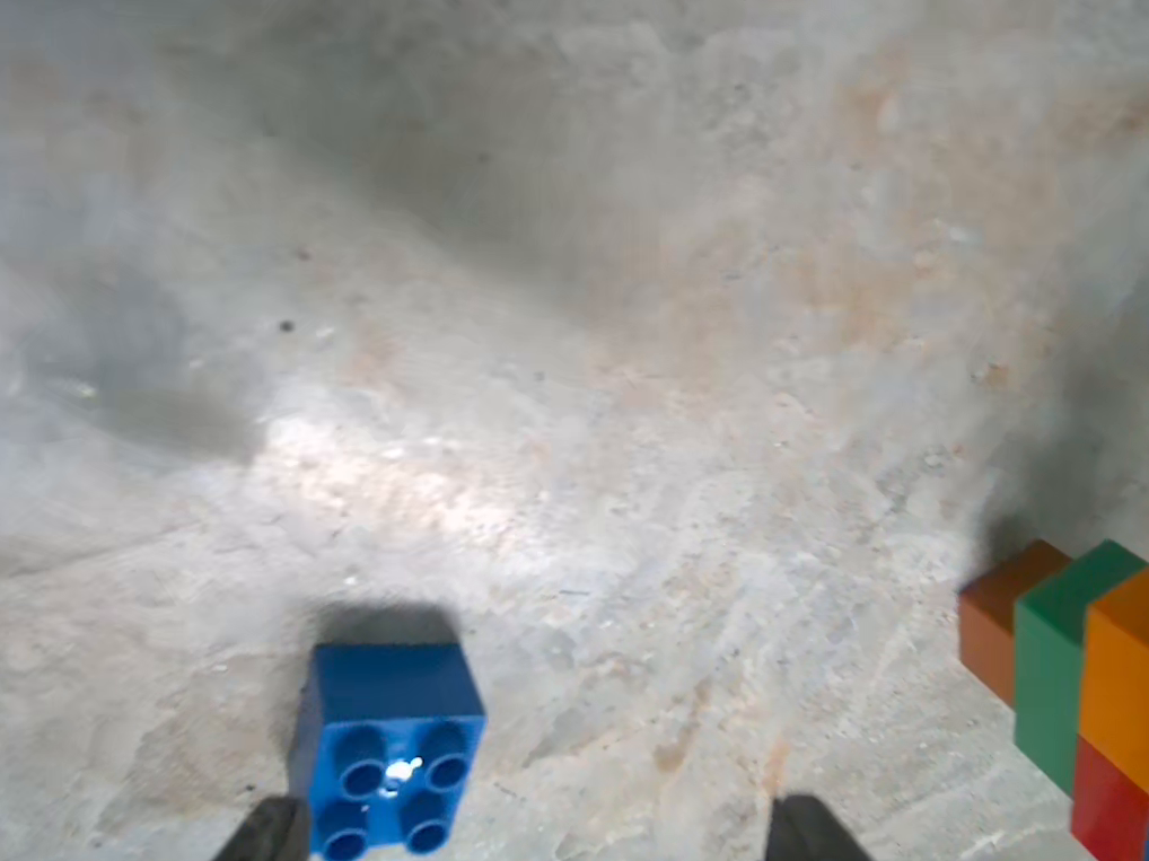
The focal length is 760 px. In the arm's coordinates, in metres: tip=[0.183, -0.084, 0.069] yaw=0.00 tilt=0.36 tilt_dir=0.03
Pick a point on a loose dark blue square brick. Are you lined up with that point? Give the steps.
Loose dark blue square brick: pixel (387, 737)
Going straight down, the gripper lands at: (423, 532)
Offset right in the picture ≈ -0.013 m
Offset up in the picture ≈ -0.027 m
Picture right, in the arm's axes = (cos(yaw), sin(yaw)) = (cos(0.00), sin(0.00)) = (1.000, 0.000)
Picture up, in the arm's axes = (-sin(yaw), cos(yaw)) = (0.000, 1.000)
Move = offset right * picture right + offset up * picture up = -0.013 * (1.000, 0.000) + (-0.027) * (0.000, 1.000) = (-0.013, -0.027) m
Target = tip + move = (0.183, -0.084) + (-0.013, -0.027) = (0.170, -0.111) m
Distance to move = sqrt((-0.013)^2 + (-0.027)^2) = 0.030 m
Lined up (within 0.02 m)? 0.030 >= 0.02, so no
